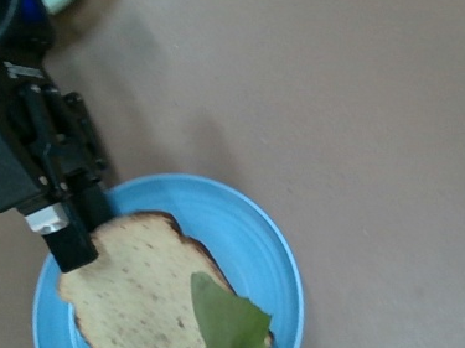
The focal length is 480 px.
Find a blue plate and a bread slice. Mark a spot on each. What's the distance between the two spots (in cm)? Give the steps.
Blue plate: at (252, 253), depth: about 35.8 cm
Bread slice: at (130, 296), depth: about 31.0 cm
Difference in the image plane: about 8.1 cm
Depth difference = 35.8 - 31.0 = 4.8 cm
Total distance = sqrt(difference in the image plane^2 + depth difference^2) = sqrt(8.1^2 + 4.8^2) = 9.4 cm
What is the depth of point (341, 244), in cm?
36.2
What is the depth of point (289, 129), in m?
0.387
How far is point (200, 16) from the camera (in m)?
0.420
